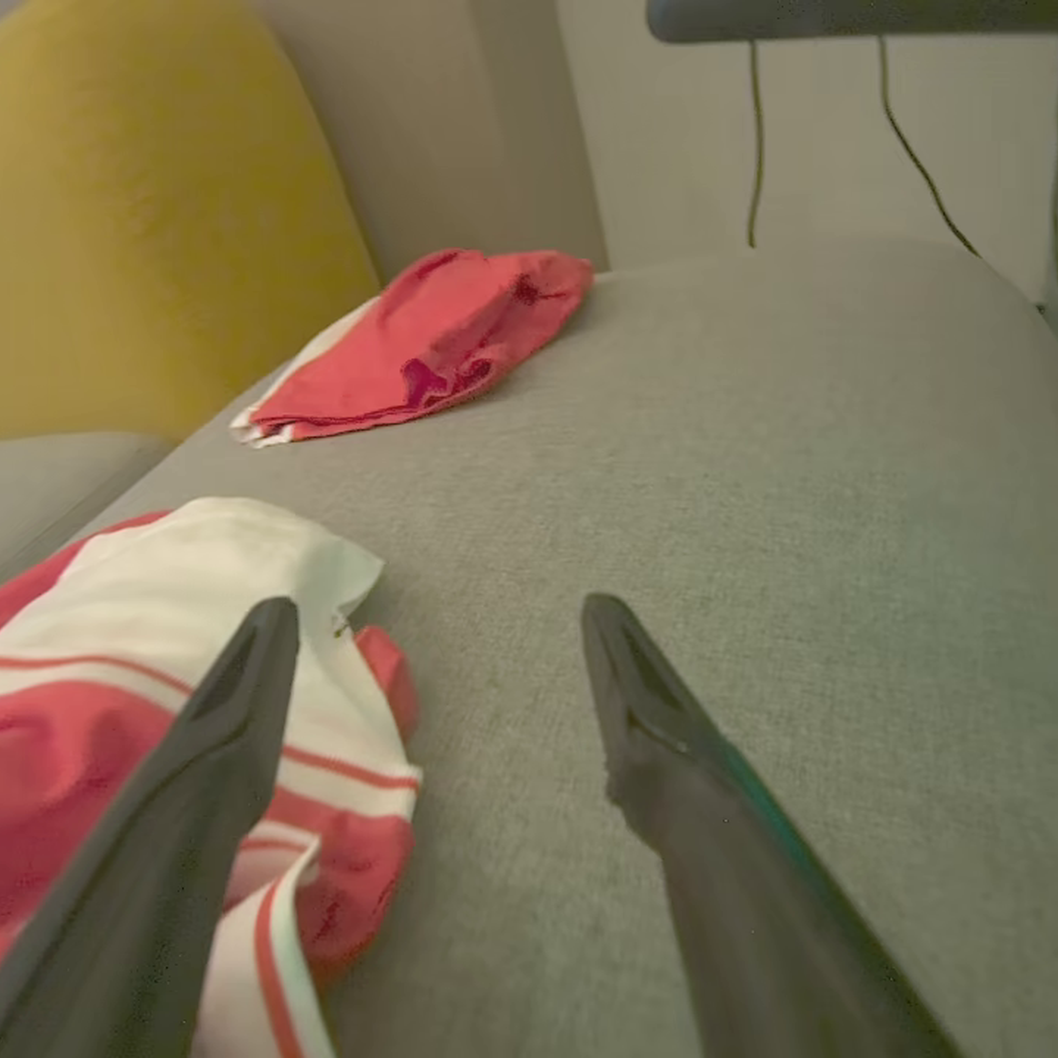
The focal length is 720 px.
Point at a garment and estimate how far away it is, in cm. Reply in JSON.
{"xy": [419, 350], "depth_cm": 34.1}
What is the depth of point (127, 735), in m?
0.15
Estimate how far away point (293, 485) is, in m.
0.34
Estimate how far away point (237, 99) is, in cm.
65.4
